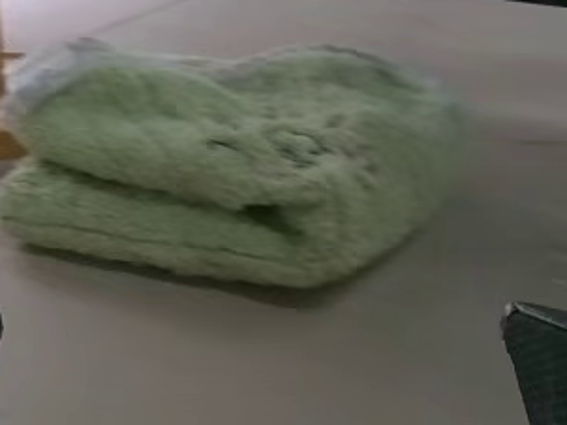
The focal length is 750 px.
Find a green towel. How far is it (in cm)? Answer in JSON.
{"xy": [282, 166], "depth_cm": 23.7}
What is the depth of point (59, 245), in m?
0.259
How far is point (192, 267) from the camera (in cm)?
24.5
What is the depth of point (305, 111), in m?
0.271
